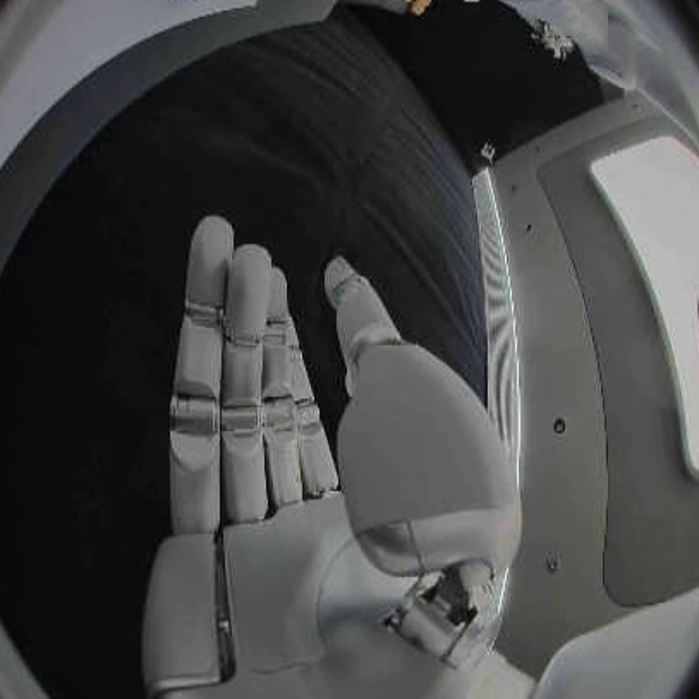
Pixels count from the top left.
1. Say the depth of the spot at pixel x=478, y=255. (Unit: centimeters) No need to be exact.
197
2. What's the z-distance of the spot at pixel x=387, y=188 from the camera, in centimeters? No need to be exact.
108
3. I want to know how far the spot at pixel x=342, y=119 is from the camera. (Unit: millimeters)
934
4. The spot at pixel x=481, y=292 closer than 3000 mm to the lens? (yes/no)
yes
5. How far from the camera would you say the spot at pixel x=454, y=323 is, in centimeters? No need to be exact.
131
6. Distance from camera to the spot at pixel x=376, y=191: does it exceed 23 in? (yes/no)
yes
